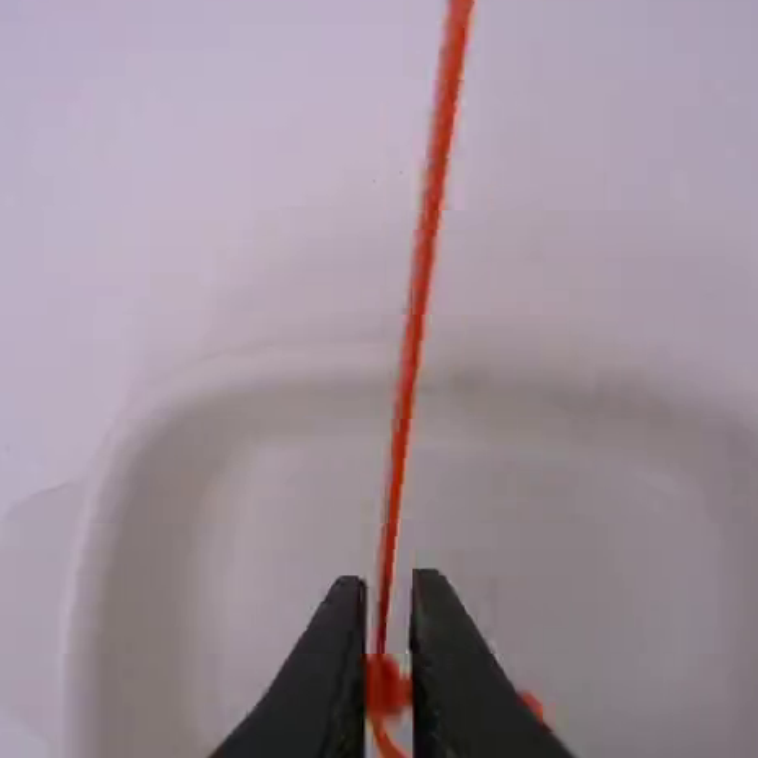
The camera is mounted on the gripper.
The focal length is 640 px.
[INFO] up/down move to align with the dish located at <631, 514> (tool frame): Down 5 centimetres
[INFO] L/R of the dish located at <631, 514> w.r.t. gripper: Right
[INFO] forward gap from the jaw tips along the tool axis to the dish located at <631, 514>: 8 centimetres
